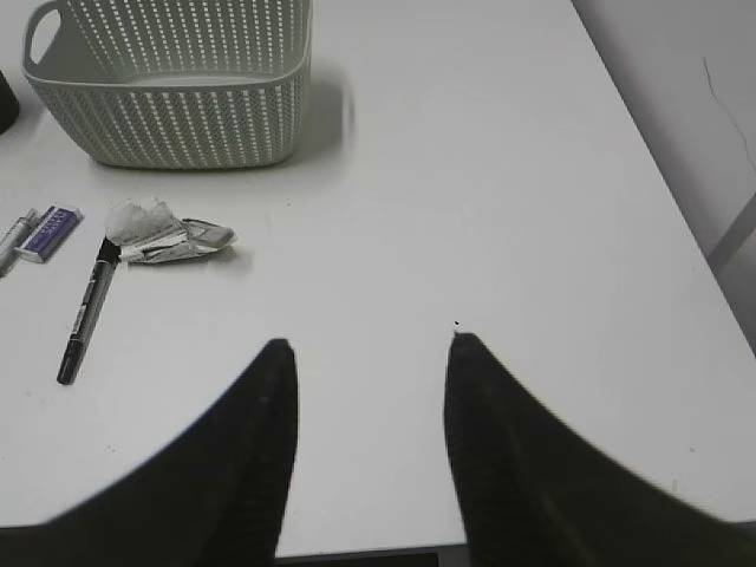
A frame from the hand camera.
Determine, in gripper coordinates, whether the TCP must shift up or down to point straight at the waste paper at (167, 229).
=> down
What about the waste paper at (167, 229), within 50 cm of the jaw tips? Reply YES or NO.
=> YES
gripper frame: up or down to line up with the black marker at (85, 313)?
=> down
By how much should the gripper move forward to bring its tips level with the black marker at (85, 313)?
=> ~23 cm
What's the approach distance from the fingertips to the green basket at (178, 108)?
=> ~32 cm
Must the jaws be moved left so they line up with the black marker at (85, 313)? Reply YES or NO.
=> YES
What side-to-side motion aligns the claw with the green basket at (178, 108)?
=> 13 cm to the left
